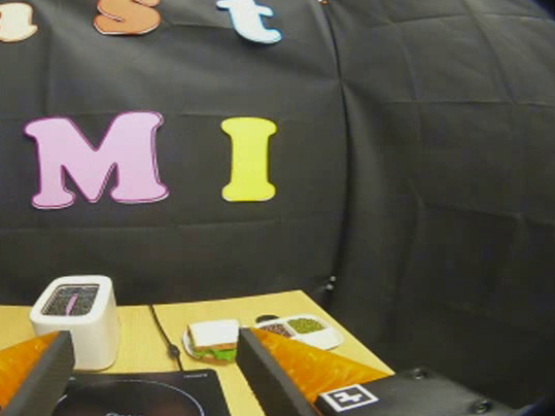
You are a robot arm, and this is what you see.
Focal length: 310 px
Calculate the distance from the surface at x=255, y=223 to the divided dish near x=302, y=328. Report lengths in cm. Number only.
Answer: 37.6
Looking at this photo, is the surface at x=4, y=372 or the divided dish near x=302, y=328 farther from where the picture was taken?
Answer: divided dish near x=302, y=328
If you measured straight from the sandwich near x=211, y=339 to the surface at x=231, y=256 with a ruler, what would you get, in cm? Number only.
Answer: 37.7
Is the sandwich near x=211, y=339 more than 23 centimeters from where the picture was taken? True or false?
Answer: True.
between the surface at x=255, y=223 and the surface at x=206, y=325 which is further from camera
Answer: surface at x=255, y=223
How far away does the surface at x=24, y=309 sit from the point where this was shot, in cm? Number only.
Answer: 59.4
I'd like the distance from the camera to the surface at x=276, y=203. Report lengths in cm. Number only.
Answer: 90.6
